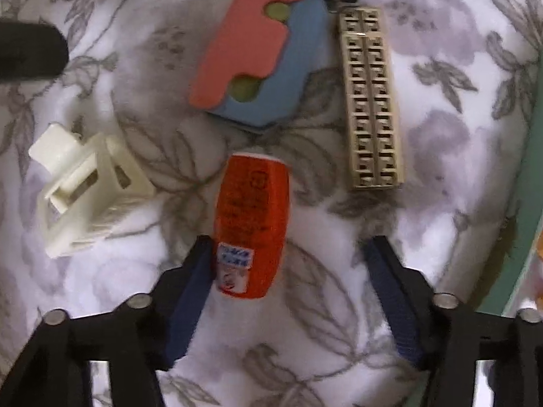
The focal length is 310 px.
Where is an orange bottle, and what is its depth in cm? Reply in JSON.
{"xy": [250, 228], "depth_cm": 10.1}
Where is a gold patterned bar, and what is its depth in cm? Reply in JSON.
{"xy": [370, 98], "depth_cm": 11.7}
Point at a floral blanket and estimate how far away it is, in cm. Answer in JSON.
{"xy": [460, 48], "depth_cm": 13.4}
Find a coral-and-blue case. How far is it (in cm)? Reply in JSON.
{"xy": [255, 53], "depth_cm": 11.5}
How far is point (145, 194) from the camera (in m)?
0.113
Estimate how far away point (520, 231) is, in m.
0.101
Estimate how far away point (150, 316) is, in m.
0.069
